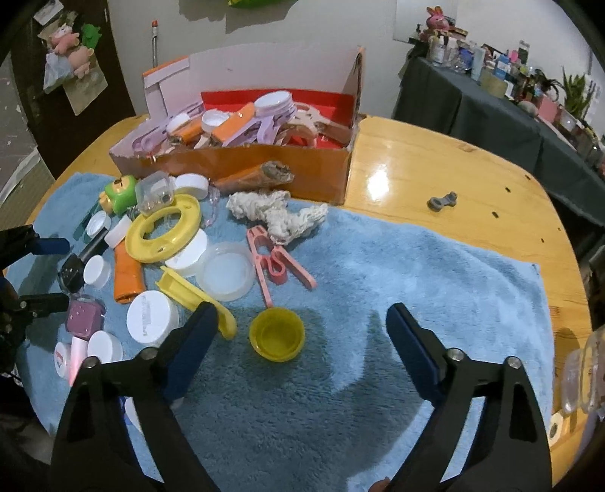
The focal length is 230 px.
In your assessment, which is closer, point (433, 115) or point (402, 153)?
point (402, 153)

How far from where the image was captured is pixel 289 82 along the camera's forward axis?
0.942 feet

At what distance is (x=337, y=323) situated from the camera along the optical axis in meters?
0.129

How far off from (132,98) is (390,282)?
1.980 meters

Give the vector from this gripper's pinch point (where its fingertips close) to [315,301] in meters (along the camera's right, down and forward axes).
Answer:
(0.008, 0.000, 0.009)

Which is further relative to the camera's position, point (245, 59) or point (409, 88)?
point (409, 88)

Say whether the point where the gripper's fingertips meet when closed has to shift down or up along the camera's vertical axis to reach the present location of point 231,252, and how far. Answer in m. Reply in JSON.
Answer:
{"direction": "up", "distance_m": 0.029}

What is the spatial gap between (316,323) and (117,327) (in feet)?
0.483

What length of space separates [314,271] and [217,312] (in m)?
0.065

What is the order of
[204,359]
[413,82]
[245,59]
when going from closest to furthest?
[204,359], [245,59], [413,82]

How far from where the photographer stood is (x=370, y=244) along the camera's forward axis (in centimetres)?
15.3

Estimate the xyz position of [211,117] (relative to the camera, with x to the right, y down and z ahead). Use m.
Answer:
(-0.096, -0.132, 0.212)

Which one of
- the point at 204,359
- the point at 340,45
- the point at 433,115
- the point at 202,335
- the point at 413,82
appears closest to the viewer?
the point at 202,335

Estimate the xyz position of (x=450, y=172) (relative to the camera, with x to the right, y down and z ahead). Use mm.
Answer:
(181, -83, 232)

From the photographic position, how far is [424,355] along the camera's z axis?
6.9 cm

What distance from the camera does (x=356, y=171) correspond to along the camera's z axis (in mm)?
226

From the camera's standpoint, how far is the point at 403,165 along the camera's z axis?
0.235 metres

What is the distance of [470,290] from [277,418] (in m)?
0.153

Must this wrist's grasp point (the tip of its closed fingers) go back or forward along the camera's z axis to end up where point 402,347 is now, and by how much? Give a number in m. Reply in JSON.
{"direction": "back", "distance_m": 0.040}

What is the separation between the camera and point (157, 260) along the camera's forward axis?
0.141 meters

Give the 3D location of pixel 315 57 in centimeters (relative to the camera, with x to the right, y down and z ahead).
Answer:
(2.0, -25.3, 24.8)

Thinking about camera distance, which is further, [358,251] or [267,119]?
[267,119]

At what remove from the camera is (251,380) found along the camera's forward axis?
0.367 ft

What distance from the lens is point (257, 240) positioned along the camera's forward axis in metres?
0.156

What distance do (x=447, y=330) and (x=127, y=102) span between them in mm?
2031

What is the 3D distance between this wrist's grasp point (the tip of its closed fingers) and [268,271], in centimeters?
3.1

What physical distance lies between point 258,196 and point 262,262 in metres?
0.048
